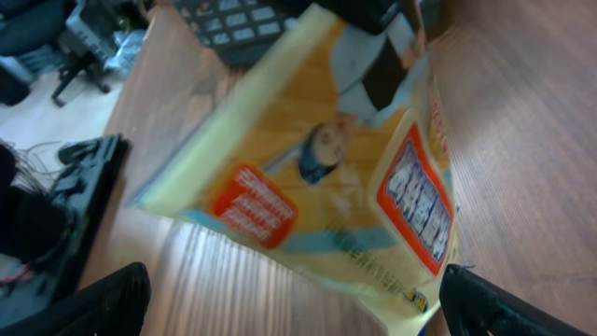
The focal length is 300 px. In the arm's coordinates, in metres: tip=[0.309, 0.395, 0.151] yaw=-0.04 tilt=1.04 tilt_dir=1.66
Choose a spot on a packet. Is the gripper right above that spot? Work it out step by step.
Packet: pixel (308, 172)
Going straight down, the gripper lands at: (341, 334)
Gap right in the picture ≈ 0.007 m, after correcting for the viewing angle (in raw pixels, the point is left of the landing spot)
Gap up in the picture ≈ 0.031 m
Picture right, in the arm's axes = (cos(yaw), sin(yaw)) = (cos(-0.04), sin(-0.04)) = (0.999, -0.040)
Picture up, in the arm's axes = (-sin(yaw), cos(yaw)) = (0.040, 0.999)
Move = gap right × picture right + gap up × picture up = 0.007 × (0.999, -0.040) + 0.031 × (0.040, 0.999) = (0.008, 0.031) m
Target = tip + move = (0.309, 0.395) + (0.008, 0.031) = (0.317, 0.426) m
Length of the move = √(0.008² + 0.031²) = 0.032 m
Lined up (within 0.02 m)? 0.032 ≥ 0.02, so no
